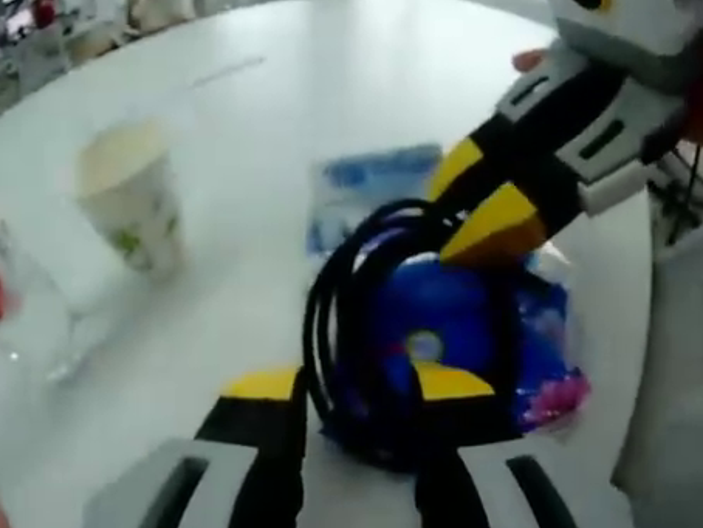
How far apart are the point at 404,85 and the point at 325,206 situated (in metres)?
0.27

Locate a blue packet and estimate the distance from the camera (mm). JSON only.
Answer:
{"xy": [527, 344], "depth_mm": 138}

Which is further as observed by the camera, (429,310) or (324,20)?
(324,20)

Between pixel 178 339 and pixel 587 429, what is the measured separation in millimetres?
231

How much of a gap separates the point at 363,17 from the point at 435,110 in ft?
1.95

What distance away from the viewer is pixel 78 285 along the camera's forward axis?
17.2 cm

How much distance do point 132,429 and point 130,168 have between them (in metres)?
0.13

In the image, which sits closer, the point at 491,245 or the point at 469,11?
the point at 491,245

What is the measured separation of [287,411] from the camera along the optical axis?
8.0cm

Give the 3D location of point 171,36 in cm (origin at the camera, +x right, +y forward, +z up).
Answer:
(-49.5, 62.7, 59.5)

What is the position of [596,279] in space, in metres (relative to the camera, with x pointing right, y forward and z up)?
(0.180, 0.193, -0.017)

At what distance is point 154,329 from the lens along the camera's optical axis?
16.2cm

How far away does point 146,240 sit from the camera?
0.15m

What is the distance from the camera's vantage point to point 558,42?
12.5 centimetres

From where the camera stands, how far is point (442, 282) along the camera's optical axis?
0.483 ft

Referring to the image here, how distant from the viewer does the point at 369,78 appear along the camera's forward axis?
38.2 centimetres

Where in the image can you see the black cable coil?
(380, 329)

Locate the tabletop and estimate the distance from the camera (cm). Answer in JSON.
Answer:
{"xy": [310, 96], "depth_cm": 34.0}

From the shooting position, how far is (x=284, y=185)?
23.9 centimetres

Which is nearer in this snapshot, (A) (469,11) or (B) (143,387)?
(B) (143,387)
